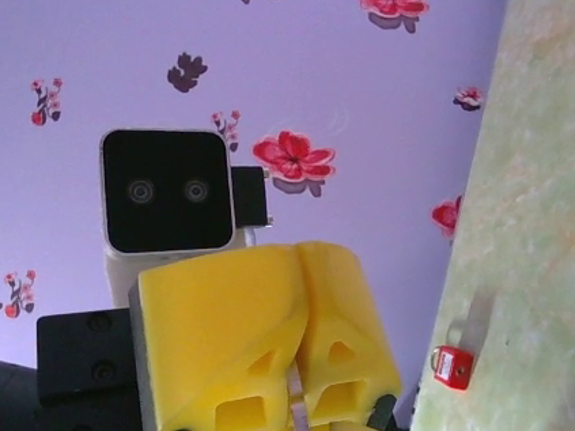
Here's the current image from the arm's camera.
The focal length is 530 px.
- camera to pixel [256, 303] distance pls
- 0.090 m from the camera.
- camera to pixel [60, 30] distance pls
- 0.741 m from the camera.
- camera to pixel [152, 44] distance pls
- 0.751 m from the camera.
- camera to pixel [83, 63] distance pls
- 0.743 m from the camera.
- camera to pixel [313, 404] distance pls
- 0.103 m from the camera.
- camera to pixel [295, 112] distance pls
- 0.763 m from the camera.
